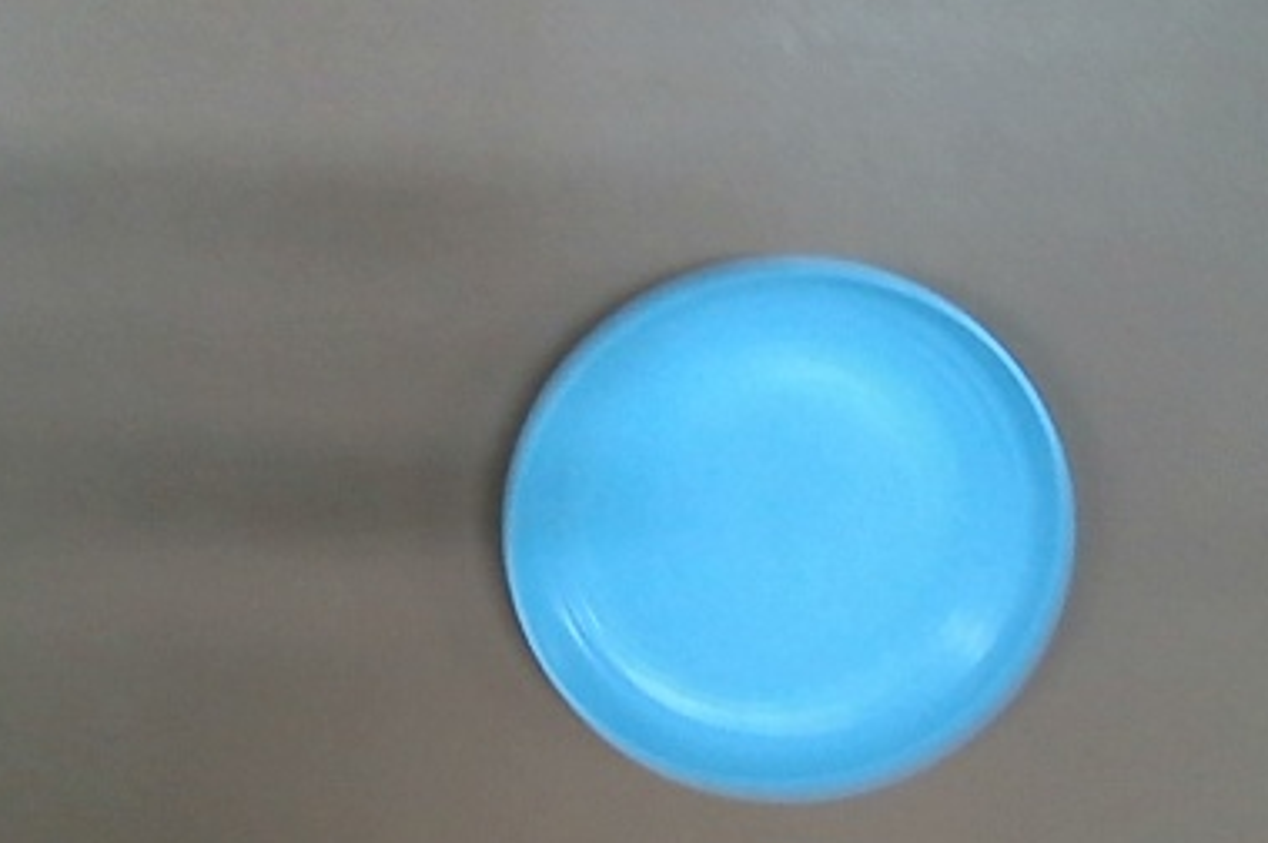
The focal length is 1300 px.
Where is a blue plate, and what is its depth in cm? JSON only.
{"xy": [791, 483], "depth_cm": 46.6}
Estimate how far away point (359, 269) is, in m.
0.454
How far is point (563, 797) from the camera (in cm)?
50.8
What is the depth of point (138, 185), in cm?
44.8
